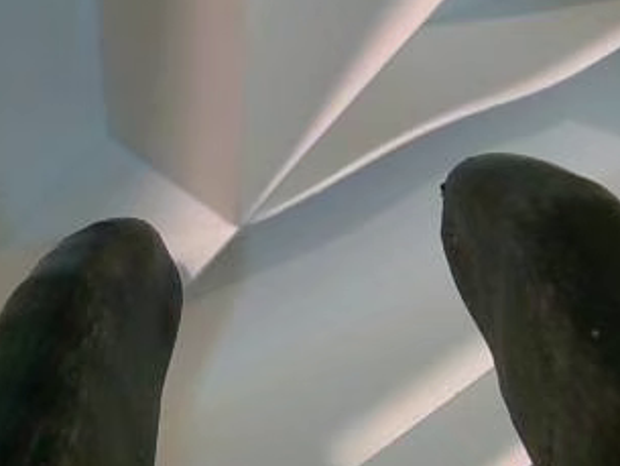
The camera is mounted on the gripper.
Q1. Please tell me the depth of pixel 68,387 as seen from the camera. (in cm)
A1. roughly 6.6 centimetres

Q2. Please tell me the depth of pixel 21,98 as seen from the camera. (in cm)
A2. roughly 10.2 centimetres

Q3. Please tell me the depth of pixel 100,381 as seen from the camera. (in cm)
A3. roughly 7.0 centimetres

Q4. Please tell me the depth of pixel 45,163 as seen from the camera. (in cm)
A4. roughly 10.9 centimetres

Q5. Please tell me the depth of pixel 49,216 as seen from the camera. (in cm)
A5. roughly 11.1 centimetres

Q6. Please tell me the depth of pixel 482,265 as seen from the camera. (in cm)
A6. roughly 9.0 centimetres

